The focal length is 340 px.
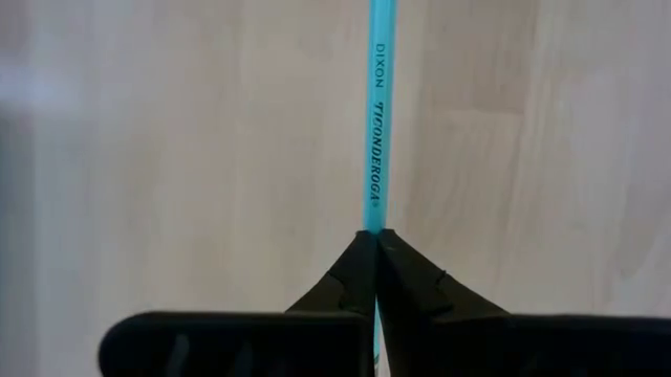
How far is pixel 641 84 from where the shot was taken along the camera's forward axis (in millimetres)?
141

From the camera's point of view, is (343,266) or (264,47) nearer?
(343,266)

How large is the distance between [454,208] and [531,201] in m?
0.03

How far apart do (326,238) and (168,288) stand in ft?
0.33

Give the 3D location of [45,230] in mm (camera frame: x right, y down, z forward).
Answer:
(-185, 25, 212)

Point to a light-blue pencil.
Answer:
(377, 126)

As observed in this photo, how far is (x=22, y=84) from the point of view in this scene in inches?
8.11

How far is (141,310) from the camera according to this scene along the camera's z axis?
0.666 feet

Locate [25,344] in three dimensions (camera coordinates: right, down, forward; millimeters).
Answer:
(-208, 101, 223)

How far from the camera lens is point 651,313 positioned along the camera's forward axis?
148 mm

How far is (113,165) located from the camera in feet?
0.65

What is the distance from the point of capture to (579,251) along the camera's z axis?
151 mm

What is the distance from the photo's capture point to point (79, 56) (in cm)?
19.6

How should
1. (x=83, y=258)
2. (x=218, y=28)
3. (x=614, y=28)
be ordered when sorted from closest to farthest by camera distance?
(x=614, y=28)
(x=218, y=28)
(x=83, y=258)

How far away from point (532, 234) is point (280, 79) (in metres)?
0.14

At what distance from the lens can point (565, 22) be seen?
145 millimetres

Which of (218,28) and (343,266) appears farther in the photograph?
(218,28)

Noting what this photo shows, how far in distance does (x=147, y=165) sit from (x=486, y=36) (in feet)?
0.62
